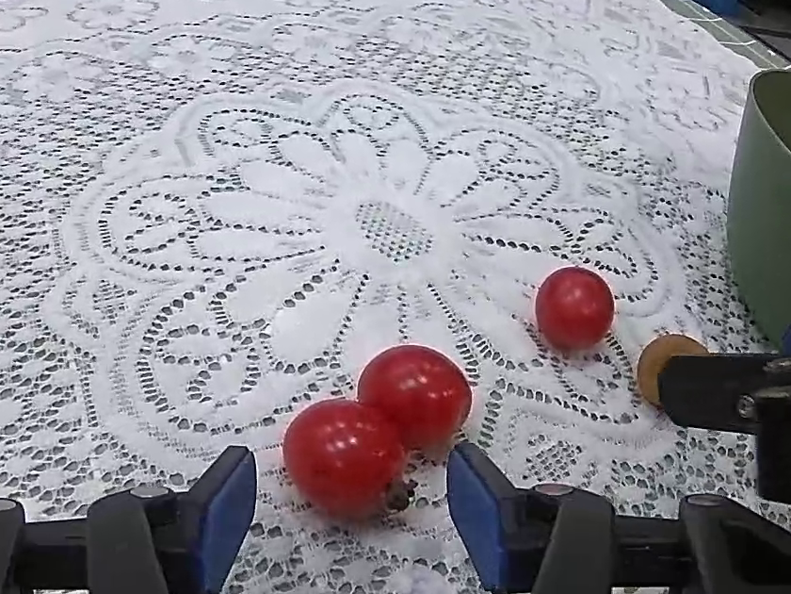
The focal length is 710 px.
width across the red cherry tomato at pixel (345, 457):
1.2 in
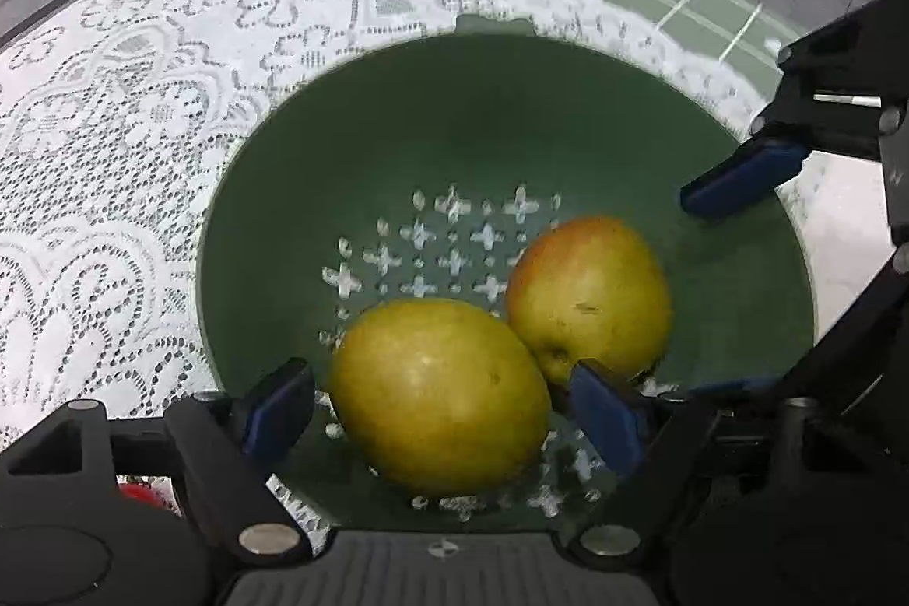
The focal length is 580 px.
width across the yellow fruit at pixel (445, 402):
2.3 in
